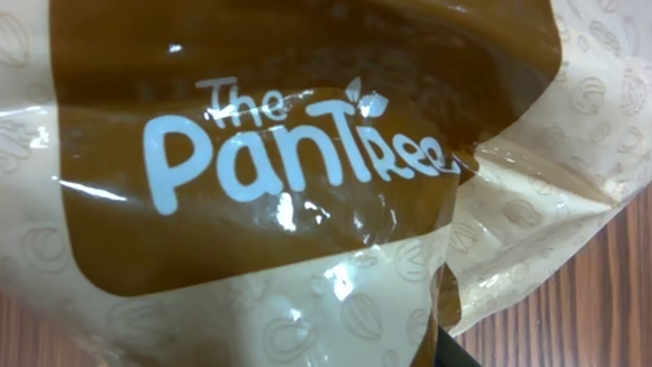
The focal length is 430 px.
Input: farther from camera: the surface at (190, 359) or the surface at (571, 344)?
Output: The surface at (571, 344).
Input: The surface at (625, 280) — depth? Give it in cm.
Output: 29.8 cm.
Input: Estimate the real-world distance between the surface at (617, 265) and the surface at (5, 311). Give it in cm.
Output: 42.8 cm.
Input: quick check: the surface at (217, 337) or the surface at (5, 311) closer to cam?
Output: The surface at (217, 337).
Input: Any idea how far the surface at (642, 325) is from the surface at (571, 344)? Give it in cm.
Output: 4.9 cm.
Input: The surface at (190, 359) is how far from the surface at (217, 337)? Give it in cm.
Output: 0.5 cm.
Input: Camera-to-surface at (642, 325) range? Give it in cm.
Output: 29.7 cm.
